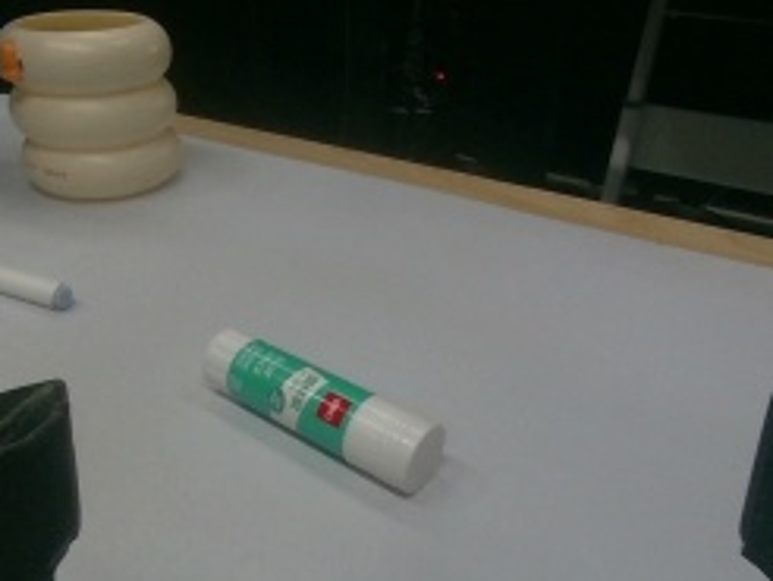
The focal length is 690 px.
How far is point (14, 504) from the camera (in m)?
0.072
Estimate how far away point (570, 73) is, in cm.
170.9
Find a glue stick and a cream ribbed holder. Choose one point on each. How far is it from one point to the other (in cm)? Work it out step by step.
Glue stick: pixel (347, 422), depth ~ 23.1 cm
Cream ribbed holder: pixel (83, 58), depth ~ 38.1 cm
Difference across the image ~ 24.1 cm
Depth difference = 38.1 - 23.1 = 15.0 cm
Distance = sqrt(difference across the image**2 + depth difference**2) = sqrt(24.1**2 + 15.0**2) = 28.4 cm
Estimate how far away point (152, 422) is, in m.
0.260
